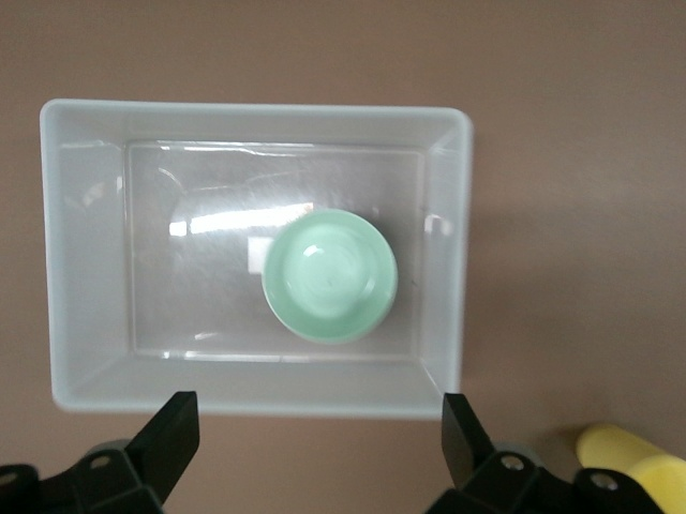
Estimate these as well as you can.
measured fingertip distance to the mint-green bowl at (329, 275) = 25.6 cm.
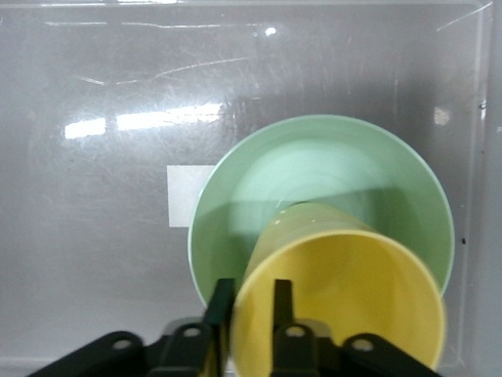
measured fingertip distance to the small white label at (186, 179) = 9.1 cm.
